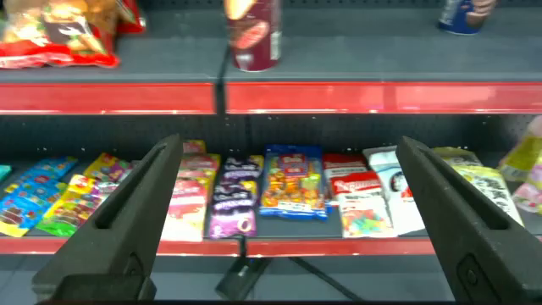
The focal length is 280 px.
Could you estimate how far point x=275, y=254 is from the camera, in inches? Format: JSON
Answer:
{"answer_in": 25.8}
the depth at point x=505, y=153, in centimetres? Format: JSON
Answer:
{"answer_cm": 83.1}
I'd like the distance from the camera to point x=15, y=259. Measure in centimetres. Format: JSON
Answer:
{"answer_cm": 104.4}
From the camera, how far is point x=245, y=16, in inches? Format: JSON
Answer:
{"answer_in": 12.7}
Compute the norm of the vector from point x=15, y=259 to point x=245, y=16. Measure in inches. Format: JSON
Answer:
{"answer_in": 51.3}
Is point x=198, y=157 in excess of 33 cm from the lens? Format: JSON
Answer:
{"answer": true}
